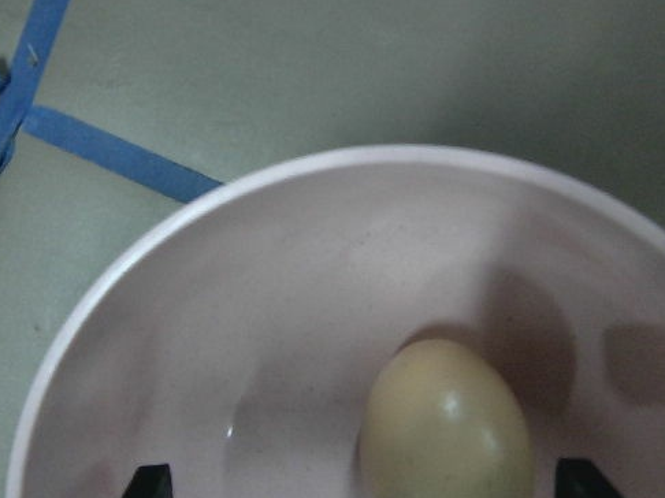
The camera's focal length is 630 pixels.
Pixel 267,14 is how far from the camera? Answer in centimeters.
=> about 18.1 centimeters
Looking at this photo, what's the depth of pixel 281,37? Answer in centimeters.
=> about 18.1 centimeters
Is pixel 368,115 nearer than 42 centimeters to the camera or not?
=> yes
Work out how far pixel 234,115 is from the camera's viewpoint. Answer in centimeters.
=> about 18.4 centimeters
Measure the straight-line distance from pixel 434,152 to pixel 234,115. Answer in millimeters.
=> about 85 millimeters
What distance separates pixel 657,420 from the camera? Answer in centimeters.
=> about 14.3 centimeters
